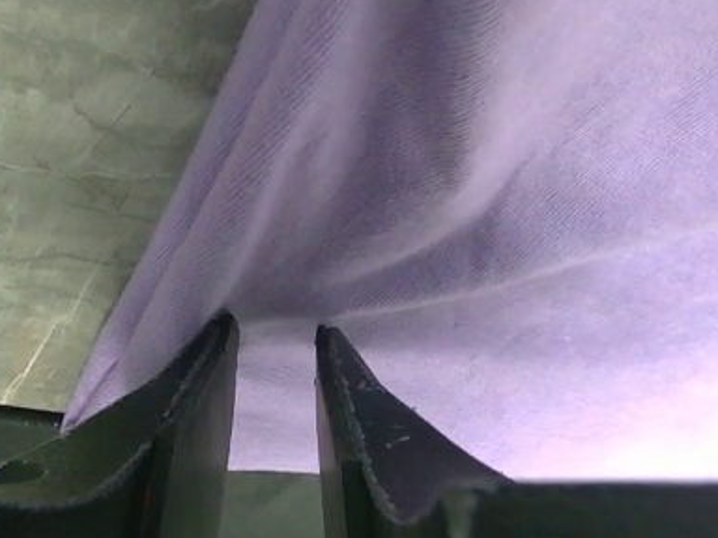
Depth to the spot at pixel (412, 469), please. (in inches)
3.1
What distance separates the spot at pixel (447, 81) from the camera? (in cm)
11.2
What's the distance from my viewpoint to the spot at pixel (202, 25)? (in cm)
9.9
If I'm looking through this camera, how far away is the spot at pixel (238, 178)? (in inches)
4.6
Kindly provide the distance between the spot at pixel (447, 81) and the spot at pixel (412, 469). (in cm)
6.0
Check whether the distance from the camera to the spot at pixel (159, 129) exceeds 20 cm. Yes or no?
No.
